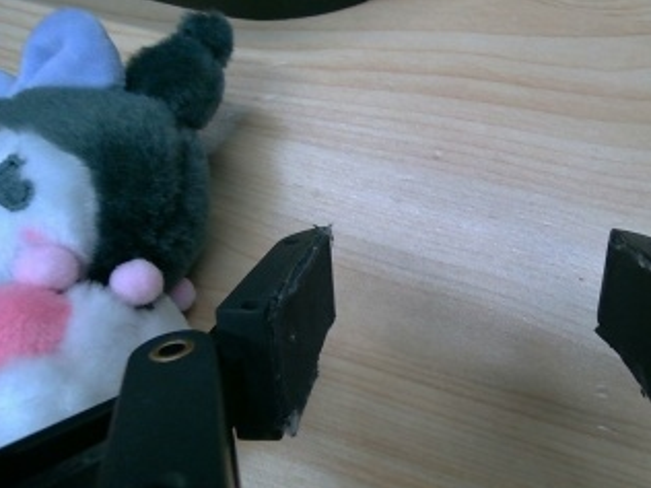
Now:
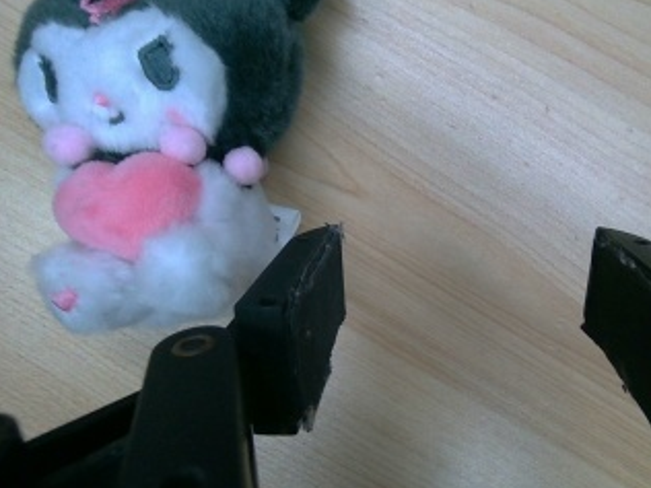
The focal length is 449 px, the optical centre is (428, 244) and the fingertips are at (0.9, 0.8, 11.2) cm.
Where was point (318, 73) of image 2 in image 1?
[241, 186]
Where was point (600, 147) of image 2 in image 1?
[571, 174]
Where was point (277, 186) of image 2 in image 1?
[204, 313]
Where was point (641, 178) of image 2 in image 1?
[631, 192]
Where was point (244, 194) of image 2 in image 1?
[139, 316]
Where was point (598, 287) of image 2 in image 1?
[613, 290]
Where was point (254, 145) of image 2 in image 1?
[148, 256]
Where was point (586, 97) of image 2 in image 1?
[534, 131]
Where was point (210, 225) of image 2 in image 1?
[77, 355]
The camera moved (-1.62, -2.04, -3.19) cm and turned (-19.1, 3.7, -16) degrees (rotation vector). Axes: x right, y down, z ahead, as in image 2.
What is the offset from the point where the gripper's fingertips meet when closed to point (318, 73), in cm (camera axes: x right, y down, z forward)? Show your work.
Match in image 1: (241, 186)
Lens distortion: small
Without the rotation = (241, 186) rotated by (19.1, -3.7, 16) degrees = (229, -48)
Disparity in y = -48 - 73 = -121 px
Pixels from centre = -48 - 244 = -292 px
Depth = (focal length × move down - pixels from centre × move ahead) / disparity = (449 × (-2.04) - (-292) × (-3.19)) / (-121) = (-915.96 - 931.48) / (-121) = -1847.44 / (-121) = 15.3 cm
Right of the camera = (x - centre x) × depth / focal length = (318 - 428) × 15.3 / 449 = -3.7 cm
Down from the camera = (y - centre y) × depth / focal length = (73 - 244) × 15.3 / 449 = -5.8 cm
From the fingertips = (right, down, depth) - fingertips = (-3.7, -5.8, 15.3) - (0.9, 0.8, 11.2) = (-4.6, -6.6, 4.1) cm
Would closing now pinch that exact spot? no
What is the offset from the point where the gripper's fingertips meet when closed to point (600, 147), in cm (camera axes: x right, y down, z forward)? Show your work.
Match in image 1: (571, 174)
Lens distortion: small
Without the rotation = (571, 174) rotated by (19.1, -3.7, 16) degrees = (589, 55)
Disparity in y = 55 - 147 = -92 px
Pixels from centre = 55 - 244 = -189 px
Depth = (focal length × move down - pixels from centre × move ahead) / disparity = (449 × (-2.04) - (-189) × (-3.19)) / (-92) = (-915.96 - 602.91) / (-92) = -1518.87 / (-92) = 16.5 cm
Right of the camera = (x - centre x) × depth / focal length = (600 - 428) × 16.5 / 449 = 6.3 cm
Down from the camera = (y - centre y) × depth / focal length = (147 - 244) × 16.5 / 449 = -3.6 cm
From the fingertips = (right, down, depth) - fingertips = (6.3, -3.6, 16.5) - (0.9, 0.8, 11.2) = (5.4, -4.4, 5.3) cm
Would closing now pinch that exact spot? no
